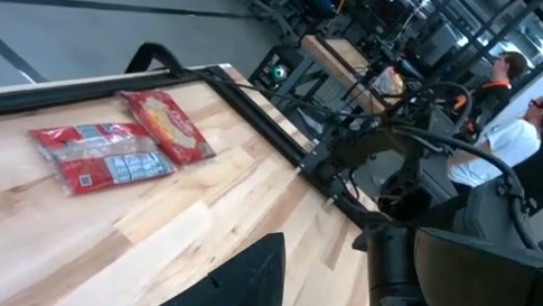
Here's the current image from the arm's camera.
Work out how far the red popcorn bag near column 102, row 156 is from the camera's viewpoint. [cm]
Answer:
47.7cm
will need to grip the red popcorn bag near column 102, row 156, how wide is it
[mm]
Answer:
153mm
